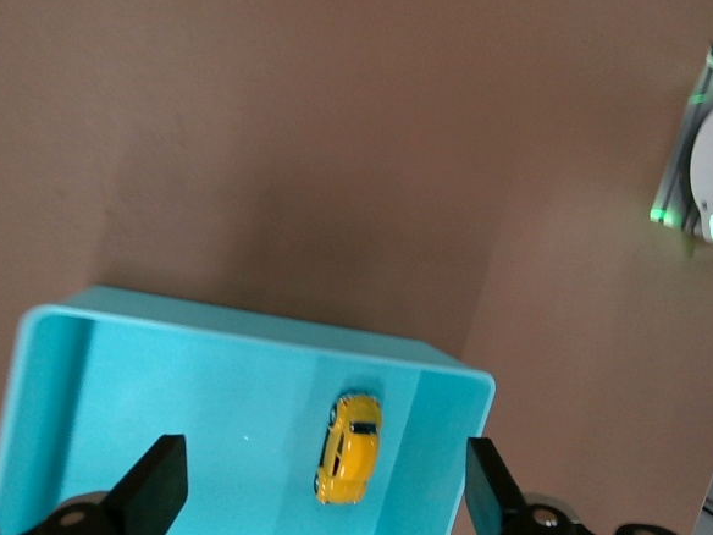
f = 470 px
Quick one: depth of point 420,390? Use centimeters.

approx. 44.1 centimeters

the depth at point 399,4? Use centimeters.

approx. 38.8 centimeters

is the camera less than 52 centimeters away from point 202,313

yes

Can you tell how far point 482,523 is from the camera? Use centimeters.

approx. 12.7 centimeters

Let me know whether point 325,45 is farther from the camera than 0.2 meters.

yes

